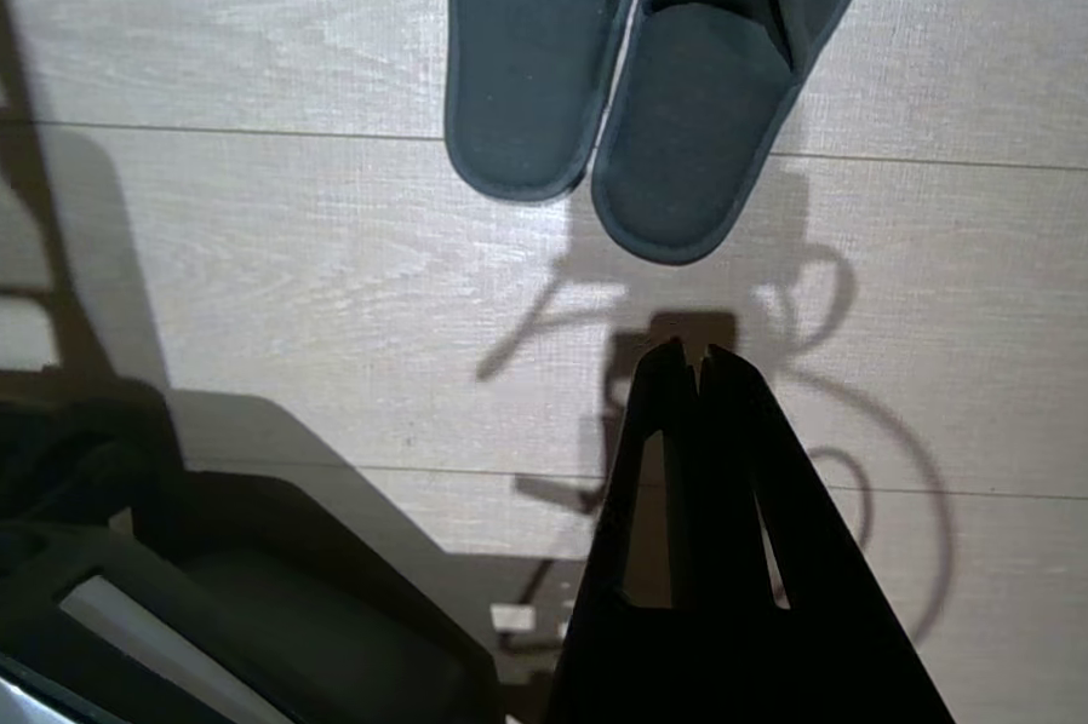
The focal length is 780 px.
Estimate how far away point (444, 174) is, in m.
0.429
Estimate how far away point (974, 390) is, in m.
0.468
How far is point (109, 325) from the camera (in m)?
0.458
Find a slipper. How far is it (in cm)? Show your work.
Location: (736, 15)
Endpoints: (629, 39), (783, 121)
Size in pixels = sqrt((783 - 629)^2 + (121 - 39)^2) = 174 px
Real size: about 8.9 cm
Distance from the camera = focal length * real size / size in pixels = 780 * 8.9 / 174 = 39.9 cm
